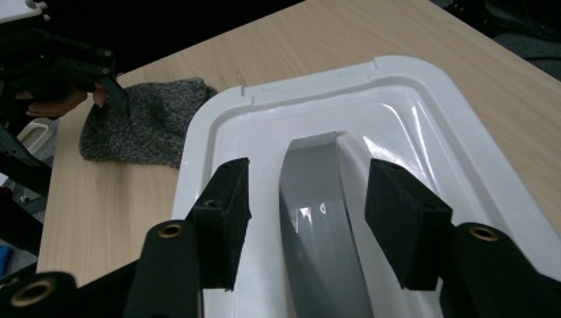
Q: Compute the depth of the spot at pixel column 507, row 36 in camera coordinates.
A) 71.1 centimeters
B) 134.0 centimeters
A: B
Q: For this photo, is the grey fuzzy cloth @ column 142, row 125 or the spot at pixel column 261, row 41 closer to the camera?
A) the spot at pixel column 261, row 41
B) the grey fuzzy cloth @ column 142, row 125
A: B
Q: Please report the distance between the lens and the spot at pixel column 152, row 200.
A) 47.6 centimeters
B) 32.9 centimeters
A: B
